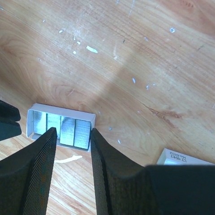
What's the range from the camera to the small white cardboard tray located at (62, 110)?
Options: 0.6 inches | 1.3 inches | 2.9 inches | 6.2 inches
Answer: 6.2 inches
From this vantage point, how far off is the surface at (208, 85)?
Options: 18.9 inches | 35.1 inches | 5.5 inches | 10.2 inches
Answer: 5.5 inches
For this image, determine the depth of the surface at (198, 182).
Options: 2.9 inches | 1.4 inches | 6.2 inches | 0.6 inches
Answer: 1.4 inches
Give me the depth of the surface at (107, 95).
Options: 13.0 inches | 2.8 inches | 6.0 inches | 28.1 inches
Answer: 6.0 inches
Would you say the surface at (204, 91) or the surface at (43, 207) is farther from the camera?
Options: the surface at (204, 91) | the surface at (43, 207)
Answer: the surface at (204, 91)
